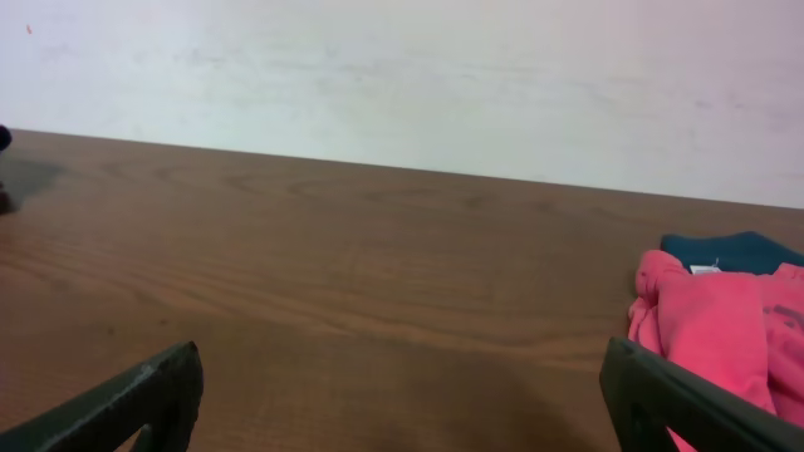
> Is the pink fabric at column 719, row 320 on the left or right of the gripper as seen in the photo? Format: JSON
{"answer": "right"}
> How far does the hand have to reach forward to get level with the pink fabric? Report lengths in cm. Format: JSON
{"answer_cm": 15.5}
